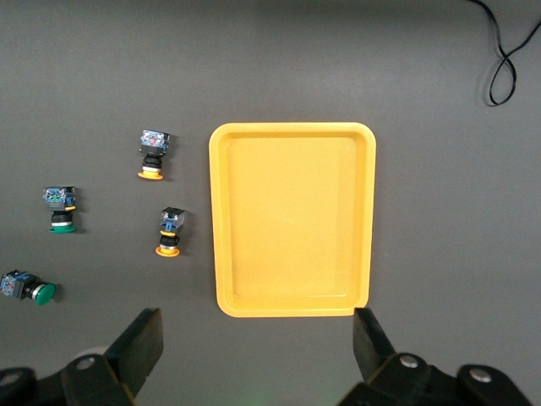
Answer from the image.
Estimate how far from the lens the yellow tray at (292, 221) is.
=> 569 millimetres.
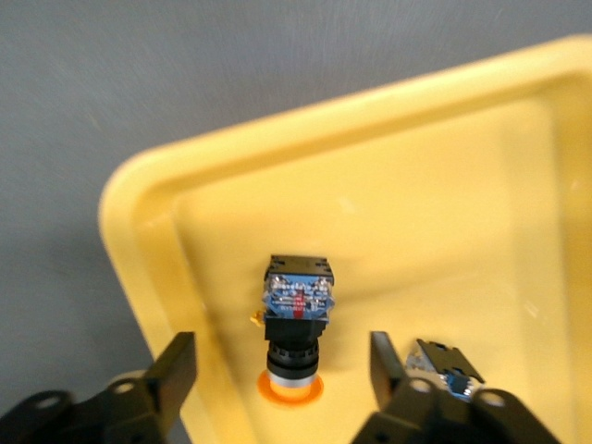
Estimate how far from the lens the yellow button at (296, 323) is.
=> 180 millimetres.
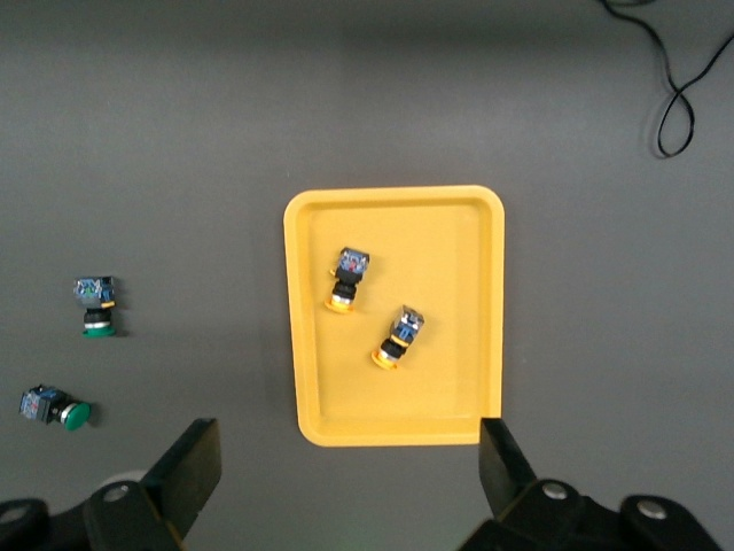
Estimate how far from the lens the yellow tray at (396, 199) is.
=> 535 millimetres.
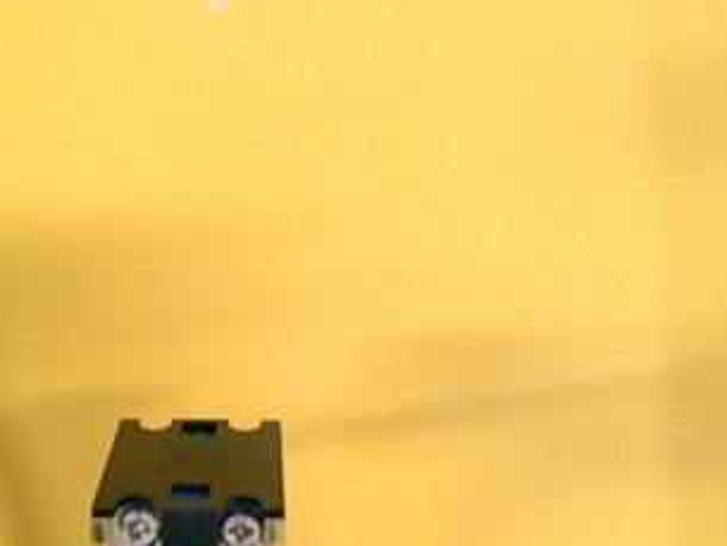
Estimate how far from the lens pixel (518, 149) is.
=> 235 millimetres.
